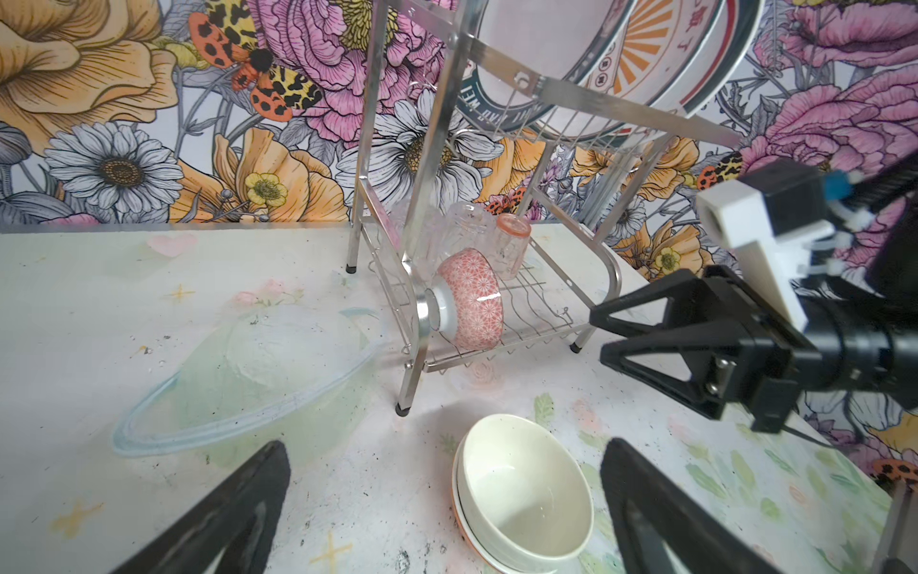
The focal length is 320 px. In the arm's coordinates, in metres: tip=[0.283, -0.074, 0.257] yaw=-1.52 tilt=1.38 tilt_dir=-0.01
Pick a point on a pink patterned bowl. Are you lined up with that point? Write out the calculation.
Pink patterned bowl: at (466, 273)
Where the gripper would land, going straight down: below the image
Gap right in the image ≈ 0.054 m
Gap up in the image ≈ 0.229 m
Image right, in the arm's axes = (cos(yaw), sin(yaw)) = (cos(-1.52), sin(-1.52)) = (0.051, -0.999)
Image up, in the arm's axes = (-sin(yaw), cos(yaw)) = (0.999, 0.051)
Move = gap right * image right + gap up * image up = 0.054 * (0.051, -0.999) + 0.229 * (0.999, 0.051) = (0.232, -0.042) m
New position = tip + move = (0.283, -0.074) + (0.232, -0.042) = (0.515, -0.116) m
Length of the move = sqrt(0.232^2 + (-0.042)^2) = 0.236 m
Lined up (within 0.02 m)? 0.236 >= 0.02, so no
